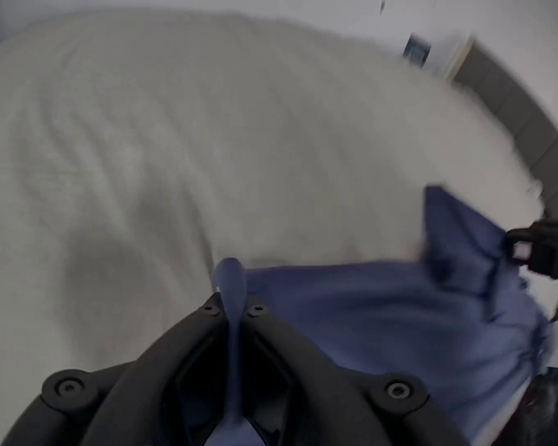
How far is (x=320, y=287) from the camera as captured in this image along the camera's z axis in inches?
6.39

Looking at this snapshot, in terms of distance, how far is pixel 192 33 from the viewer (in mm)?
309

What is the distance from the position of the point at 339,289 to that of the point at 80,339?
6.94 inches

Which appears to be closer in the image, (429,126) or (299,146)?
(299,146)

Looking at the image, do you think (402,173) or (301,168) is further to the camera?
(402,173)

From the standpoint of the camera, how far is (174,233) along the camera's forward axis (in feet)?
0.487

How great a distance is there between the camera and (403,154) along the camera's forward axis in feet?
0.995

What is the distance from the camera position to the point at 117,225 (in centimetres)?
13.4

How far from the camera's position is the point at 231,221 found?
168mm

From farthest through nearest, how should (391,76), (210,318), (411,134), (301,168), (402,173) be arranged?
1. (391,76)
2. (411,134)
3. (402,173)
4. (301,168)
5. (210,318)

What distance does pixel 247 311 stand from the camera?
0.092 m

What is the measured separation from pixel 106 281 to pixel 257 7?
0.899 metres

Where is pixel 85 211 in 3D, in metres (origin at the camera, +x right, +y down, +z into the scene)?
(-0.137, -0.004, 0.127)

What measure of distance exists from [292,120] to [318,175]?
0.080 metres

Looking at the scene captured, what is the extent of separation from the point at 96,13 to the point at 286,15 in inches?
25.05

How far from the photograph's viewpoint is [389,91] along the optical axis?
1.405 feet

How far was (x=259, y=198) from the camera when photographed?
18.5 centimetres

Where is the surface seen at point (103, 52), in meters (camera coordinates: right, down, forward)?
(-0.257, -0.256, 0.213)

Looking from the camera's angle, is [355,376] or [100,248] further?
[100,248]

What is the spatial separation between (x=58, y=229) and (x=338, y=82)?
0.432m

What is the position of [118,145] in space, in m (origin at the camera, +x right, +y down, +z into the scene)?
(-0.136, -0.065, 0.159)

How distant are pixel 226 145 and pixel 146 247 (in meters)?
0.114

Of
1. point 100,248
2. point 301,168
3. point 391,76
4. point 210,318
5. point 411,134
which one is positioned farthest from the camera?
point 391,76
